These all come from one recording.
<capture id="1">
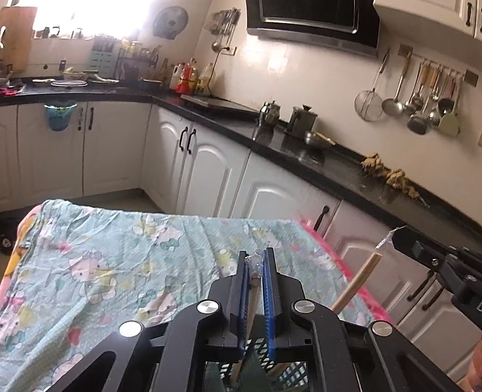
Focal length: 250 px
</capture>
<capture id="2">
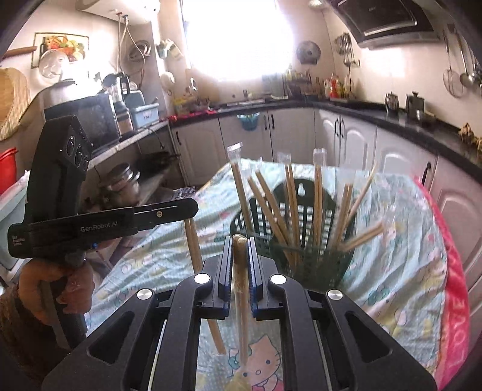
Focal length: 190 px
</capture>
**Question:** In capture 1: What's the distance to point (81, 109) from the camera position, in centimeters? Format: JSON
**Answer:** {"value_cm": 105.7}

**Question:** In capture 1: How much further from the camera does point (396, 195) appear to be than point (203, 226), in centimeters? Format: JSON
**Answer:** {"value_cm": 19.5}

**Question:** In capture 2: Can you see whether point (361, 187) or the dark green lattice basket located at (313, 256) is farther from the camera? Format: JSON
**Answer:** {"value": "point (361, 187)"}

